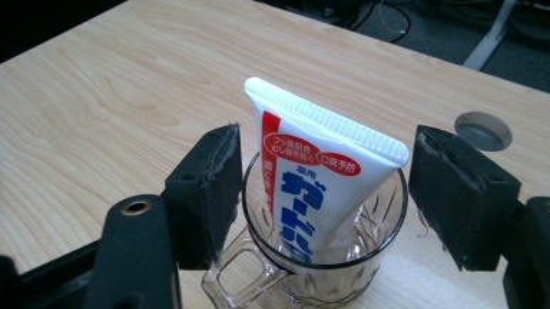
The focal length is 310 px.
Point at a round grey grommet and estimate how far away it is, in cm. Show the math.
Pixel: (483, 129)
Endpoints: (456, 131), (510, 131)
Apparent size = 510 − 456 = 54 px
True size ≈ 4.8 cm
Depth = focal length × true size / apparent size = 310 × 4.8 / 54 = 27.6 cm
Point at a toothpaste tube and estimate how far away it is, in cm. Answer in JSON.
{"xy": [314, 180], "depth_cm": 11.2}
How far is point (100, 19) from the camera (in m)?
0.471
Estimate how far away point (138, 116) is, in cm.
32.8
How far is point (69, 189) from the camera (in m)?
0.275
